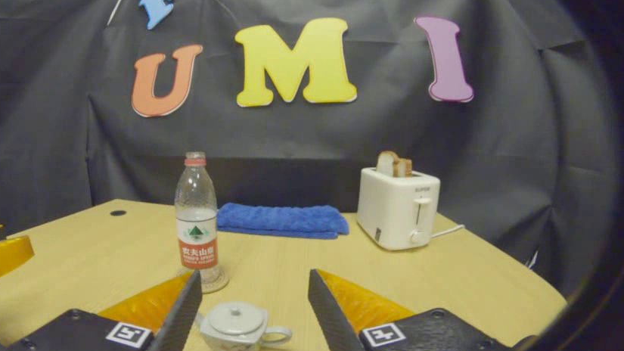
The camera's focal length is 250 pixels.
Distance of the spot at (225, 222) from the lens? Answer in a sentence. Looking through the camera, the spot at (225, 222) is about 57.1 centimetres away.
What's the distance from my viewpoint to the spot at (354, 25)? Answer in a sentence. The spot at (354, 25) sits 61.1 centimetres from the camera.
how far is the spot at (154, 13) from the spot at (354, 25) in real life
Answer in a sentence. The 3D distance between the spot at (354, 25) and the spot at (154, 13) comes to 87.7 centimetres.
The spot at (339, 18) or the spot at (108, 170), farther from camera? Answer in a sentence. For the spot at (339, 18) versus the spot at (108, 170), the deeper object is the spot at (108, 170).
Tell me the distance from the viewpoint to the spot at (323, 43). Answer in a sentence. In this image, the depth of the spot at (323, 43) is roughly 63.3 centimetres.
Can you tell how far the spot at (154, 13) is from the camera? Answer in a sentence. The distance from the camera to the spot at (154, 13) is 68.0 centimetres.
